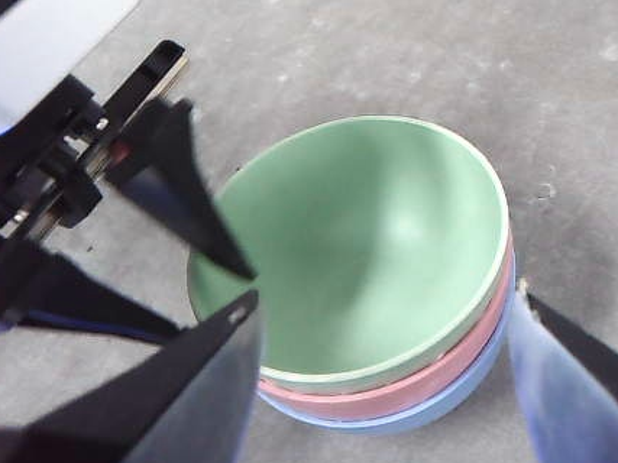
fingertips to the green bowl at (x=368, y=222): 216 millimeters
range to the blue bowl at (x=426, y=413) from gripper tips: 150 millimeters
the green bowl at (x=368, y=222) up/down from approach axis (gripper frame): 75 millimeters down
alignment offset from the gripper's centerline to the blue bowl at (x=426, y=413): 16 millimeters right, 112 millimeters down
